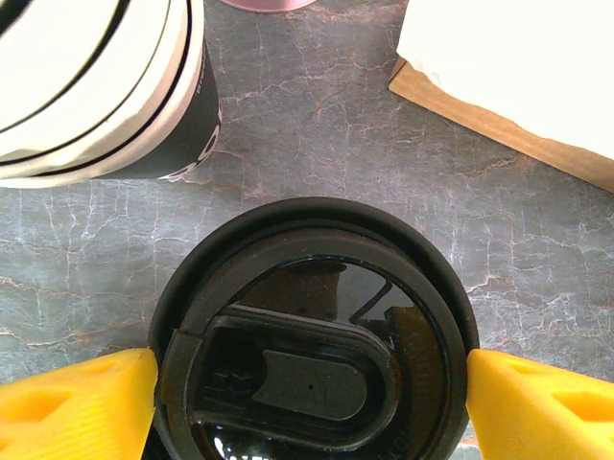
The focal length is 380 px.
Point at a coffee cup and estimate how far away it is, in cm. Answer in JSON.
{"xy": [311, 287], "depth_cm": 8.8}
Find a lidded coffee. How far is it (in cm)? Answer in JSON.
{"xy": [311, 335], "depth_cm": 8.6}
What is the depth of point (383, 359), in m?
0.087
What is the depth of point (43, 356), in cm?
20.1
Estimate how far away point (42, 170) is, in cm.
8.6
